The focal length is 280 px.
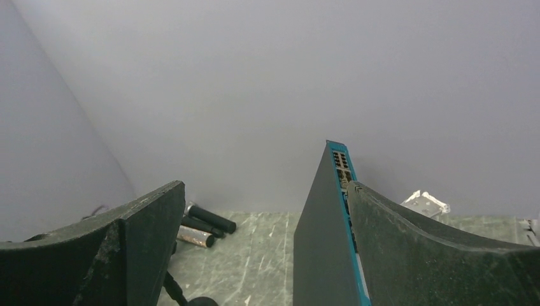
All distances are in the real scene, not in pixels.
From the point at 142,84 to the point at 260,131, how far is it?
0.350m

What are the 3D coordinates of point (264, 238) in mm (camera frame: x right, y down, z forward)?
(-29, 246, 781)

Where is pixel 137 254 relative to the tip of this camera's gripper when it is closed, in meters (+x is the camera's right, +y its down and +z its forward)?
(-0.044, 0.018, -0.051)

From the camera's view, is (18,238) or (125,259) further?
(18,238)

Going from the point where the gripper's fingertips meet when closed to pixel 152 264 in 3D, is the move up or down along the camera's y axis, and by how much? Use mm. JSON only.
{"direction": "down", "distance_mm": 27}

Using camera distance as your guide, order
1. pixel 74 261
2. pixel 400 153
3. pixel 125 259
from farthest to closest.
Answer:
pixel 400 153 > pixel 125 259 > pixel 74 261

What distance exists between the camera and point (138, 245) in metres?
0.100

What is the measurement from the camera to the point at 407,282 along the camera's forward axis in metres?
0.079

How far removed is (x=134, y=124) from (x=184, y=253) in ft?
1.365

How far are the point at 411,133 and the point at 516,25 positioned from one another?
0.254 metres

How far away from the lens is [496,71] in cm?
50.9

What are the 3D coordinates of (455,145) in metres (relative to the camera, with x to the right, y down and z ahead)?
(0.398, -0.013, 0.603)

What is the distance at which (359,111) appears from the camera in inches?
24.57

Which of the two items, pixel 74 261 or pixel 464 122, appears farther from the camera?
pixel 464 122

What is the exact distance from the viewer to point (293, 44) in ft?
1.930

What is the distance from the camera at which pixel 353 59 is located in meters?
0.570

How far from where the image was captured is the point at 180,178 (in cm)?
91.2

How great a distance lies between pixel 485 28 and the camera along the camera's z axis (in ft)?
1.575

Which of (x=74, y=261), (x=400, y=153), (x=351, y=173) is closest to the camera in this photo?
(x=74, y=261)

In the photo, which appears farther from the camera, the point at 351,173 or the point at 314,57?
the point at 314,57

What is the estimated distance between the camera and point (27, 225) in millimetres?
695

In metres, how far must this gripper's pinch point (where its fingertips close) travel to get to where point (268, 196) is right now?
0.703

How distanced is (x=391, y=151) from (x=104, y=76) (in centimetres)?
79.6

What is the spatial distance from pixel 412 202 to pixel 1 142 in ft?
2.971

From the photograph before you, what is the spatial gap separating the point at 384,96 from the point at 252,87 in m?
0.302

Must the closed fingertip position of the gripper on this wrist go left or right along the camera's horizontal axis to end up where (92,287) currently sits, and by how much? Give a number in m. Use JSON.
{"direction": "left", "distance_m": 0.045}

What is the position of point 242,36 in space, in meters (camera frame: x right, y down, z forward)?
(-0.071, -0.255, 0.608)
